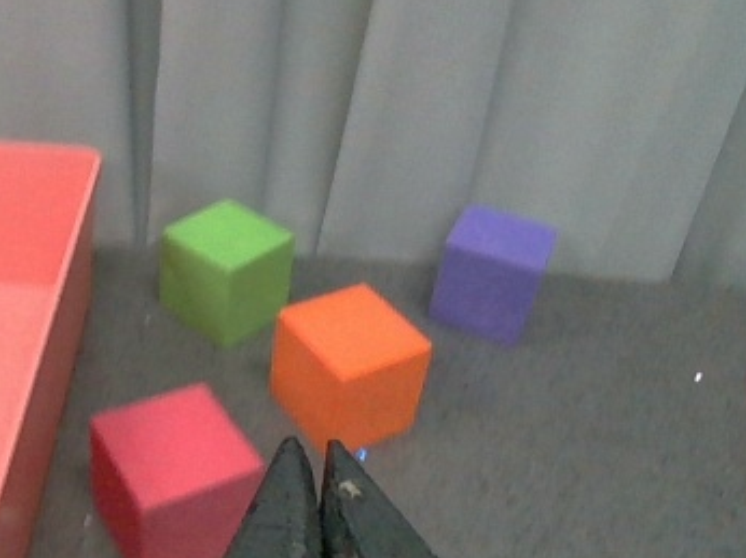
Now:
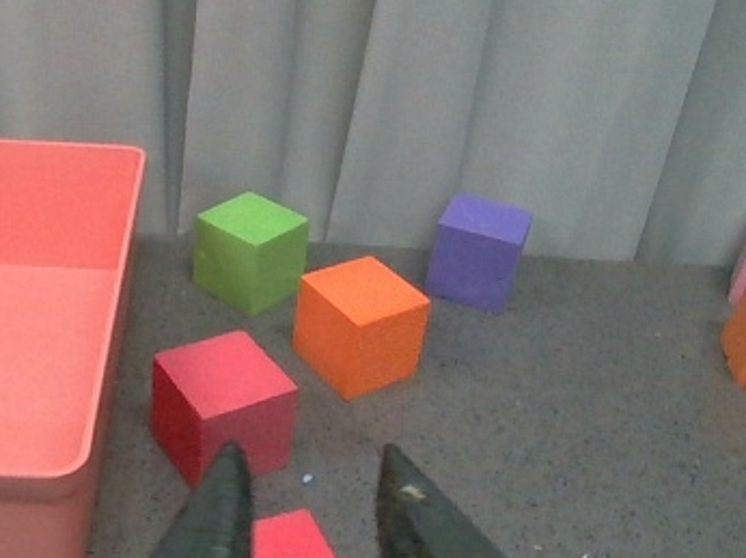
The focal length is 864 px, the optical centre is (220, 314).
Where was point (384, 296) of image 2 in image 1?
[376, 339]
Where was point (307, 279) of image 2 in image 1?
[286, 314]
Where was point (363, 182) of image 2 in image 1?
[360, 188]
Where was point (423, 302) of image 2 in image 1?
[423, 347]
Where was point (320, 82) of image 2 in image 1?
[311, 72]
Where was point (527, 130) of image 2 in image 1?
[552, 131]
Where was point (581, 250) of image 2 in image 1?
[609, 269]
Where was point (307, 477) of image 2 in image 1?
out of view
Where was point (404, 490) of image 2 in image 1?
on the gripper
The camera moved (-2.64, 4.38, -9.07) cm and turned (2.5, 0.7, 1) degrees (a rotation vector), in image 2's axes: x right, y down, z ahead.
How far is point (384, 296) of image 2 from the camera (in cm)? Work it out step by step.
Same point in image 1: (376, 339)
Lens distortion: small
Without the rotation = (376, 339) rotated by (-2.5, -0.7, -1) degrees = (366, 374)
Shift in y = 374 - 296 = 78 px
Pixels from centre = 374 - 314 = 60 px
Depth = (focal length * move down - pixels from centre * move ahead) / shift = (864 * 4.38 - 60 * (-9.07)) / 78 = (3784.32 - (-544.2)) / 78 = 4328.52 / 78 = 55.5 cm
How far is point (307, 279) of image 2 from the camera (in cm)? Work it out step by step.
Same point in image 1: (286, 314)
Lens distortion: small
Without the rotation = (286, 314) rotated by (-2.5, -0.7, -1) degrees = (276, 351)
Shift in y = 351 - 279 = 72 px
Pixels from centre = 351 - 314 = 37 px
Depth = (focal length * move down - pixels from centre * move ahead) / shift = (864 * 4.38 - 37 * (-9.07)) / 72 = (3784.32 - (-335.59)) / 72 = 4119.91 / 72 = 57.2 cm
